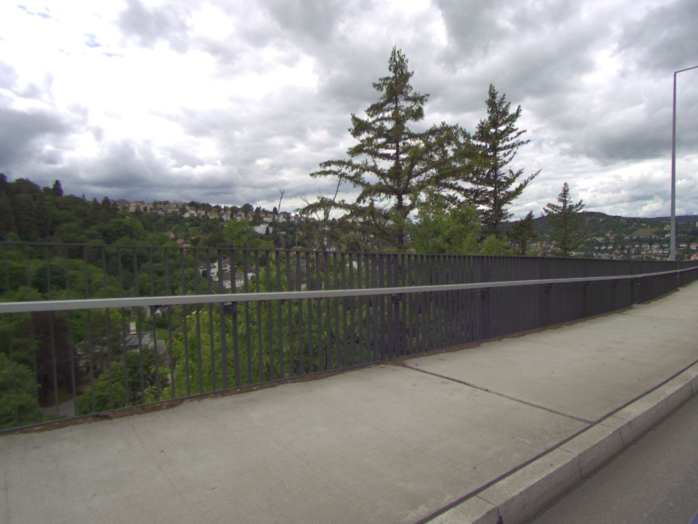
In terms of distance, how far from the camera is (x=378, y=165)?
1631cm

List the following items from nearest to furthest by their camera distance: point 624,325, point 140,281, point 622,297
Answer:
1. point 140,281
2. point 624,325
3. point 622,297

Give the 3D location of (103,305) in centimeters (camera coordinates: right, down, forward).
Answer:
(-185, 32, 351)

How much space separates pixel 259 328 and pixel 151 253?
355 cm

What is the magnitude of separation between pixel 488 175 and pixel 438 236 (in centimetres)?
1386

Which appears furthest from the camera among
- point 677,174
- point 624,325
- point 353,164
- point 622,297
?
point 677,174

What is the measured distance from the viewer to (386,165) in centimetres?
1636

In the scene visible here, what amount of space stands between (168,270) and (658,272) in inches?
616

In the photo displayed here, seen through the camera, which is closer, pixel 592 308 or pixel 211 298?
pixel 211 298

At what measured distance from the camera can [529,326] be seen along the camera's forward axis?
7819mm

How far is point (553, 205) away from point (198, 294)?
25.7m

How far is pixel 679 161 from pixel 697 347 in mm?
18843

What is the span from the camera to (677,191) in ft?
68.8

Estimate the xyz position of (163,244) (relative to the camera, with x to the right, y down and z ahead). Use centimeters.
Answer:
(-156, -14, 389)

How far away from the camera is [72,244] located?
354 cm

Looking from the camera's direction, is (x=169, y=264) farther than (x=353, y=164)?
No

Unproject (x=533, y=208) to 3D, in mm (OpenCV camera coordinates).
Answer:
(9990, -2796, 23766)

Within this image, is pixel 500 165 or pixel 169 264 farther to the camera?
pixel 500 165

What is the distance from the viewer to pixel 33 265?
333 centimetres

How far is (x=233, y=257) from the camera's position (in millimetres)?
4317

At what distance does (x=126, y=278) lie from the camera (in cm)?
366

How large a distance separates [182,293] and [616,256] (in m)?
10.8

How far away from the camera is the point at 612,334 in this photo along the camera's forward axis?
7.47 m
